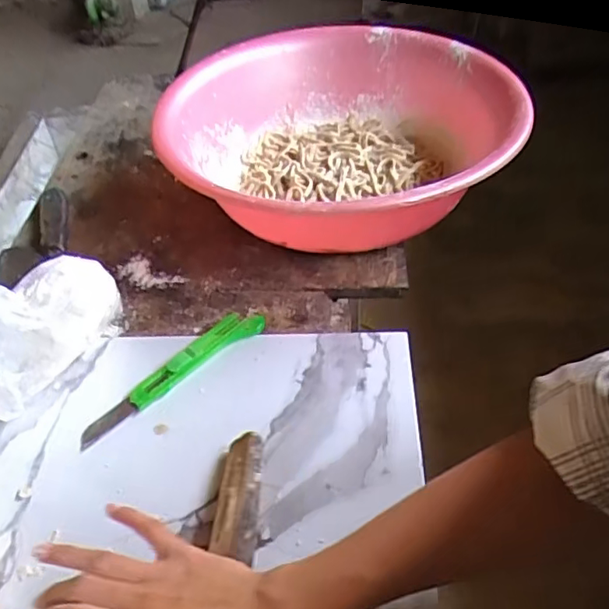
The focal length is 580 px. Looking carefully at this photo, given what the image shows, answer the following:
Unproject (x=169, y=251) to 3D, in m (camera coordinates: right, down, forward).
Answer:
(-0.156, -0.062, 0.675)

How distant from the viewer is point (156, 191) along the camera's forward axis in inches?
30.13

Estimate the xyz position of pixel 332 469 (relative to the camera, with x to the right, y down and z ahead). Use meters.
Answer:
(0.022, 0.132, 0.465)

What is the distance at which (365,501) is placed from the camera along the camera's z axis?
446 millimetres

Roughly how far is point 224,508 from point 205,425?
0.329ft

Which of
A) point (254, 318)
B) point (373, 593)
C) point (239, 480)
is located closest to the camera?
point (373, 593)

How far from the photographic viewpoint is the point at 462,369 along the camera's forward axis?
1614mm

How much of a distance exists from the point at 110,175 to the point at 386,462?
0.553 meters

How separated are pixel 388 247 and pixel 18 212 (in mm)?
1790

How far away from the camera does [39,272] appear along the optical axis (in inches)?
21.16

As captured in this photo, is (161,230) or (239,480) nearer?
(239,480)

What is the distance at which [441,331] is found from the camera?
5.231 ft

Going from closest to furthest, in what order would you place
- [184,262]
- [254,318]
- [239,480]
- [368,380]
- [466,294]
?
[239,480], [368,380], [254,318], [184,262], [466,294]

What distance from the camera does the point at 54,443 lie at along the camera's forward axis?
1.625ft

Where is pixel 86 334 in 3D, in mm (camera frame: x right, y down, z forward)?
(-205, 28, 549)

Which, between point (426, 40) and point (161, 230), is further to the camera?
point (426, 40)

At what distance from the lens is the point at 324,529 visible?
43.2cm

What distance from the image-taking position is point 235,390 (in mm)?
523

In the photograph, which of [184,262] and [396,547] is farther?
[184,262]

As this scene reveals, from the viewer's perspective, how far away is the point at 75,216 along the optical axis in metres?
0.747

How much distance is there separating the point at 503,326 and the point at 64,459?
1.418 meters

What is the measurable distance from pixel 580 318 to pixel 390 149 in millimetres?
1268

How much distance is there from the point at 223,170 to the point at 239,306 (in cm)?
22.3
